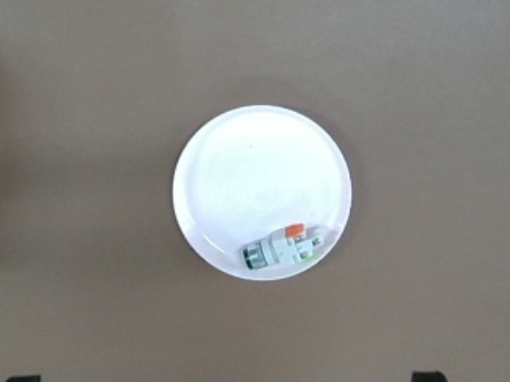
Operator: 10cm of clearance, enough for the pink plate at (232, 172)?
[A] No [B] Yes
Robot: [A]
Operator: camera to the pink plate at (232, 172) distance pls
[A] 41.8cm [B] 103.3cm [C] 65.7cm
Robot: [C]
